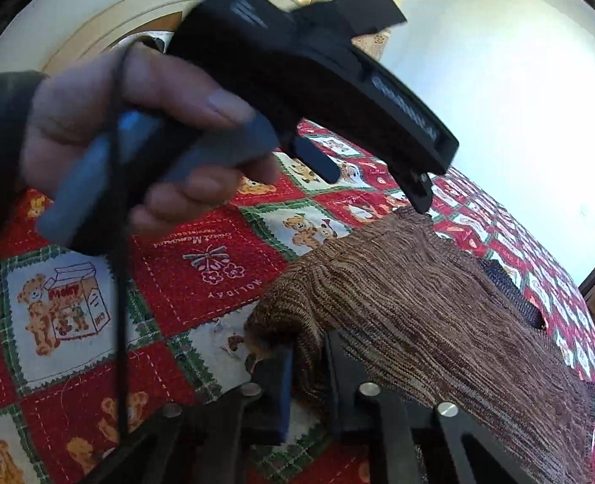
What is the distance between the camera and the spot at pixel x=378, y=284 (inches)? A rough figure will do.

6 in

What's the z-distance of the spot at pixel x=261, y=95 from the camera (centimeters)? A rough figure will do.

9 cm

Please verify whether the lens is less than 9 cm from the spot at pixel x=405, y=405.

yes

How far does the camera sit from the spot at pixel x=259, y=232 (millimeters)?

190 mm

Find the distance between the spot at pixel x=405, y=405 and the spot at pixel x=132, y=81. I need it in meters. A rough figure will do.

0.15 m

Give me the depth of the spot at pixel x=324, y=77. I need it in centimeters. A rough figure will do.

8 cm

